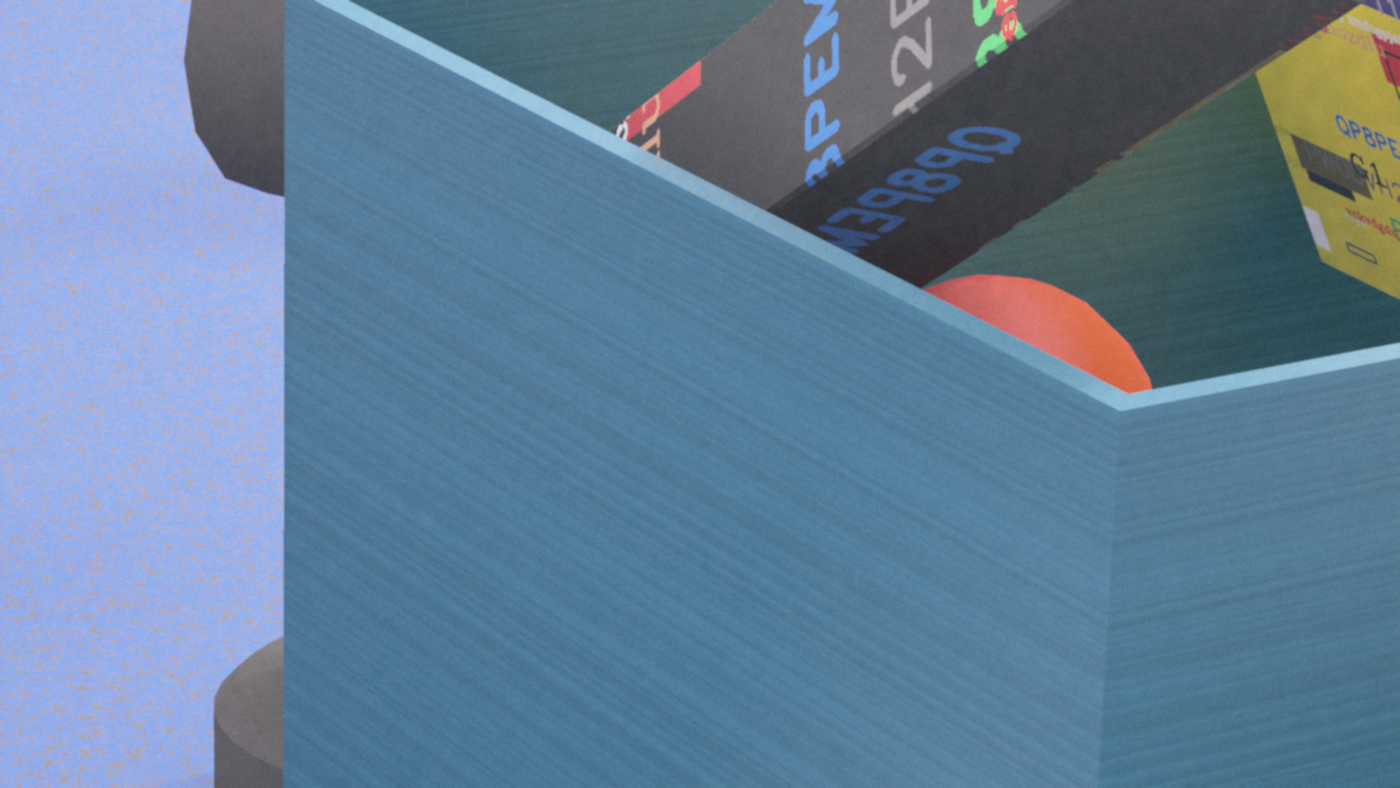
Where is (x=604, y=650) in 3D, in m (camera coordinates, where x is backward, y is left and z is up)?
(-0.891, 0.016, -0.044)

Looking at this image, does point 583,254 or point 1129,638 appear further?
point 583,254

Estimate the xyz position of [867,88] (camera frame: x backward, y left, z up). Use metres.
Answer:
(-0.866, -0.028, 0.051)

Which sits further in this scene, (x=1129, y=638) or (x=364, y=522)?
(x=364, y=522)

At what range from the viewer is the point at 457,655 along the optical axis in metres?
0.938

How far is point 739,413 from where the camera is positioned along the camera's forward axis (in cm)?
84.1

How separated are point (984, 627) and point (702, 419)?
8.2cm

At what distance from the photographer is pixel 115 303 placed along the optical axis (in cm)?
146.9

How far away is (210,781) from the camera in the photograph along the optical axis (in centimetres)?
115.8

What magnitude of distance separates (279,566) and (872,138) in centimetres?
44.7

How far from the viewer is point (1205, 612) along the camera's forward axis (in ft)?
2.525

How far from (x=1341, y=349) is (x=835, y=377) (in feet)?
1.058

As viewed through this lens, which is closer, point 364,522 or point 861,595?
point 861,595

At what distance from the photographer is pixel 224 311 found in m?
1.465

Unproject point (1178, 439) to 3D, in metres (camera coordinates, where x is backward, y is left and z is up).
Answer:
(-0.757, -0.069, -0.007)

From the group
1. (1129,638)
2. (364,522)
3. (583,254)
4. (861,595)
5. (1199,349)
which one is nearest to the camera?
(1129,638)

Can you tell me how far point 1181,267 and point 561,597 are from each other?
0.751 feet

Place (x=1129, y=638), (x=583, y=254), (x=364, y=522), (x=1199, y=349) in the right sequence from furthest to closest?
(x=1199, y=349), (x=364, y=522), (x=583, y=254), (x=1129, y=638)

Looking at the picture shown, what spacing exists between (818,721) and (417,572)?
134mm

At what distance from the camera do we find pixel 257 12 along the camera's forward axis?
1055mm

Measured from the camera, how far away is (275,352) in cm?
143.3

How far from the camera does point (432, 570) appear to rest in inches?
37.07

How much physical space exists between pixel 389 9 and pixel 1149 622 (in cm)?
25.6
